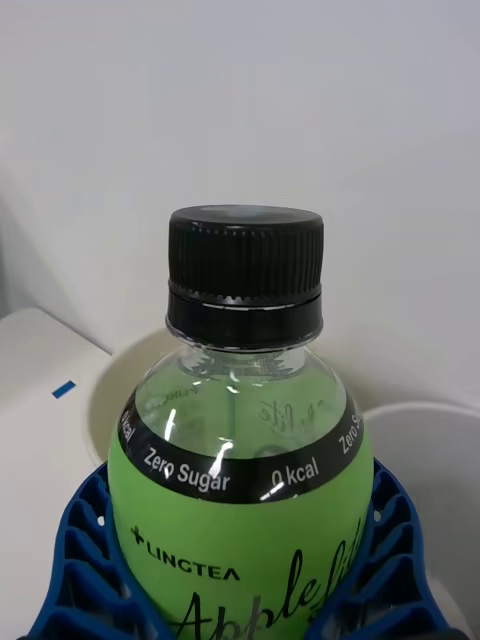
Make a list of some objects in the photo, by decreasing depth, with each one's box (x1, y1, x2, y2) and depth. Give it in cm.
1. blue tape piece: [52, 380, 76, 399], 64.1 cm
2. white bowl: [85, 329, 179, 465], 35.5 cm
3. white bowl: [364, 402, 480, 637], 32.6 cm

